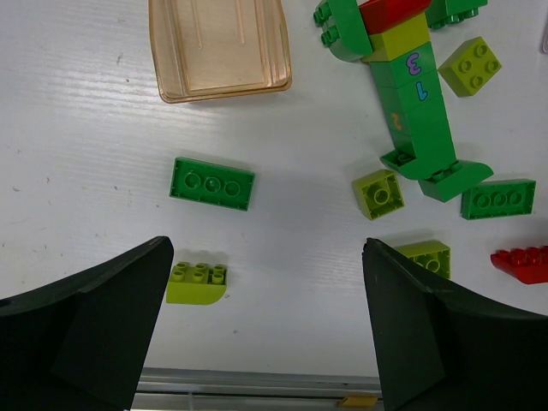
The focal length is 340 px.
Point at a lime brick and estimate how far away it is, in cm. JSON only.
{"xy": [473, 64], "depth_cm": 26.1}
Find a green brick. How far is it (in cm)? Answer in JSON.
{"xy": [200, 181], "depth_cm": 26.8}
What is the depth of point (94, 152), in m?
0.26
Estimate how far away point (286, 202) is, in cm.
29.2
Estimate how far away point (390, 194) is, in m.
0.29
